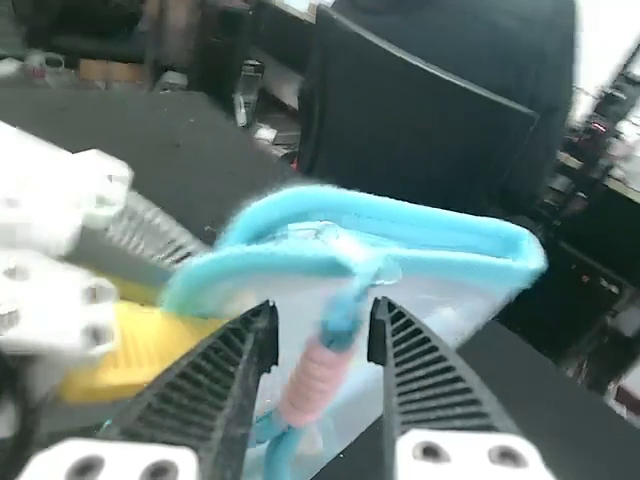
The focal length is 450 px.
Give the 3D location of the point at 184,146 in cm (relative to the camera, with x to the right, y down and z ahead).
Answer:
(-16.4, -11.2, 57.4)

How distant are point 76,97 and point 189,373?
0.604 m

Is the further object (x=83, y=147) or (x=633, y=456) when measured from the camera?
(x=83, y=147)

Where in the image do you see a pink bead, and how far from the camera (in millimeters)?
(311, 378), 147 millimeters

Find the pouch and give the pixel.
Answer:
(400, 251)

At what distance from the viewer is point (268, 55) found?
2.623m

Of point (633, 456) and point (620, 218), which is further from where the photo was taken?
point (620, 218)

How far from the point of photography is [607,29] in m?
1.599

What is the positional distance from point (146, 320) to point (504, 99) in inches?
26.58

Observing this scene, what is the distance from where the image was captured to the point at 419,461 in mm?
76

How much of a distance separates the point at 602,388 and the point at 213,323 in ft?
5.644

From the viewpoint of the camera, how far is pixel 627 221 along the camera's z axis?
4.478 feet

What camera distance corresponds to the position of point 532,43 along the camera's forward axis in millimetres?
718

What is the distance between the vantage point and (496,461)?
0.256 feet

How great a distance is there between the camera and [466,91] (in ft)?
2.251

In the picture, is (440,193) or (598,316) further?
(598,316)

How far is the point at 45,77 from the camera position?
209.1 centimetres

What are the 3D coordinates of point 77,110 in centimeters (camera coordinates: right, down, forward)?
(-29.4, -15.5, 56.6)

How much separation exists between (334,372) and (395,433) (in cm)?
6.7

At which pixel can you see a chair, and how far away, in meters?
(420,120), 0.754 meters
